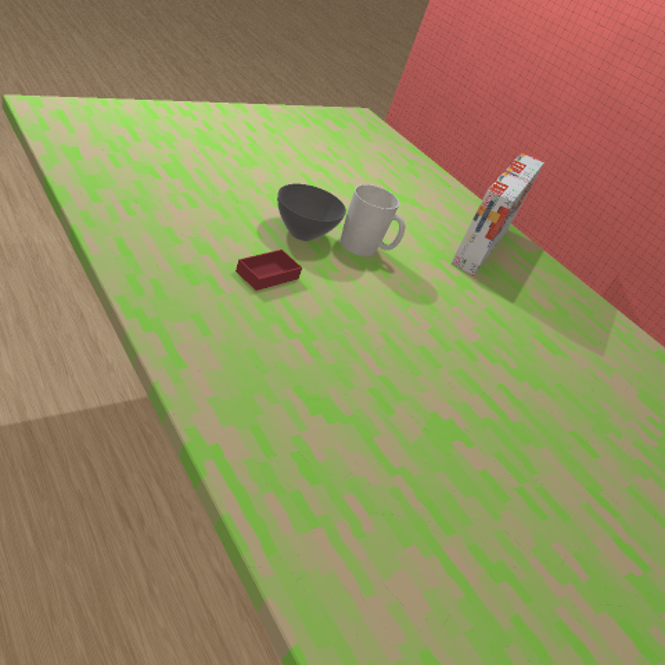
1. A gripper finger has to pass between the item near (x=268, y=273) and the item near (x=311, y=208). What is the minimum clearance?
59 millimetres
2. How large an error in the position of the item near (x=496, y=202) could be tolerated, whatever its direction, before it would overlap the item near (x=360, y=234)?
128 millimetres
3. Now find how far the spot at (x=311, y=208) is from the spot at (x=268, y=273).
205 millimetres
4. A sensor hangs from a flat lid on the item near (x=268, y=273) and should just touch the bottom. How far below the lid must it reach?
20 millimetres
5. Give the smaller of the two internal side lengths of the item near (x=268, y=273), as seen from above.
48 millimetres
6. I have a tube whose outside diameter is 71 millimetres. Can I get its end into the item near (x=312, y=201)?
yes
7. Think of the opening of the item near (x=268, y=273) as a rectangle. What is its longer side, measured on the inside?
84 millimetres
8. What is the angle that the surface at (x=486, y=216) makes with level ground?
90 deg
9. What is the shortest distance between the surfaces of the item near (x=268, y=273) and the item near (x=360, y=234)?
143 millimetres
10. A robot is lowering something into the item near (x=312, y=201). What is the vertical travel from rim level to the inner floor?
56 millimetres
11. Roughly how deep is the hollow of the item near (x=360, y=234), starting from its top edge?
97 millimetres
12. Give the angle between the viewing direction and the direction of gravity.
54 deg
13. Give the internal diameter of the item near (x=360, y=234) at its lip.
75 millimetres
